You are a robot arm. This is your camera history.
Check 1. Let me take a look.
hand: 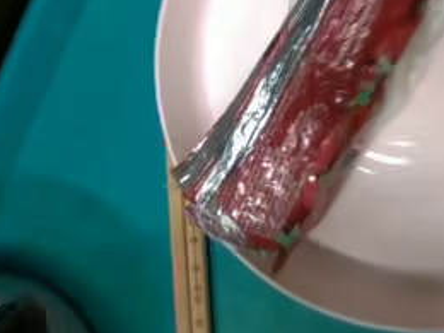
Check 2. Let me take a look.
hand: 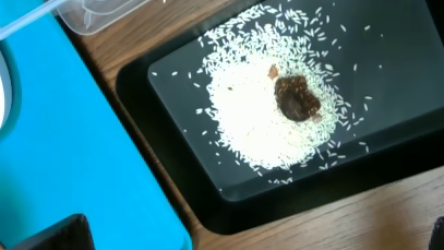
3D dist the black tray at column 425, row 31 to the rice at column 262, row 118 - 0.157 meters
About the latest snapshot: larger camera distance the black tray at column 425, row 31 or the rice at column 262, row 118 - the rice
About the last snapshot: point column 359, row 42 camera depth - 0.279 meters
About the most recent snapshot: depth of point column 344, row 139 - 0.317 meters
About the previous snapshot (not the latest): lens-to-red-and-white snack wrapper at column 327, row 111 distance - 0.159 meters
